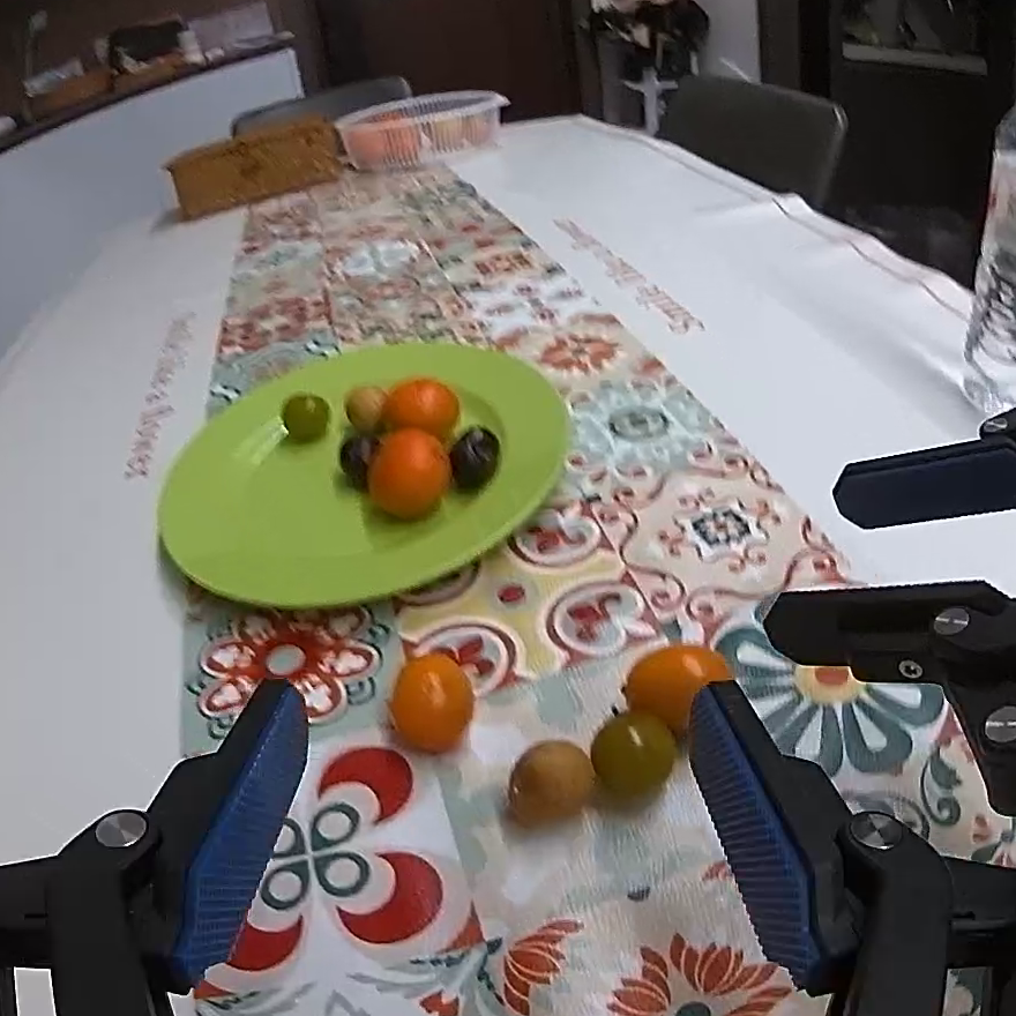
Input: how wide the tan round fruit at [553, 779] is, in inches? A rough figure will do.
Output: 1
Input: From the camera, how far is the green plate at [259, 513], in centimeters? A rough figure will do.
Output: 35
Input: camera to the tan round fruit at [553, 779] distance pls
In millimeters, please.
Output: 206
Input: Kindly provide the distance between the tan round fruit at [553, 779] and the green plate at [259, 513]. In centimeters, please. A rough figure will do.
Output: 22
